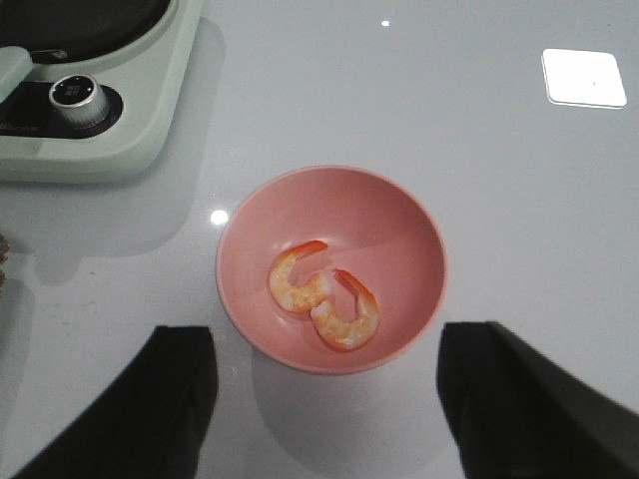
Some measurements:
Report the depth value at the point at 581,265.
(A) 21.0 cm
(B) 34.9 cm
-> B
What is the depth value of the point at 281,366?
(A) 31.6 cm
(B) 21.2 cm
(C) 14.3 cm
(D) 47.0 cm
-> A
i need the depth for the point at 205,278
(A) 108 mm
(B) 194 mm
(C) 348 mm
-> C
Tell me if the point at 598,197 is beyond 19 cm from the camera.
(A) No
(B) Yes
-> B
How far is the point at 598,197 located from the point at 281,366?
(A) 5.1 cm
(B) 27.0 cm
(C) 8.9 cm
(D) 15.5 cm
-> B
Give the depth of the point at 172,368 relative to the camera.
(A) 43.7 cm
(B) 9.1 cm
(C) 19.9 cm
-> B
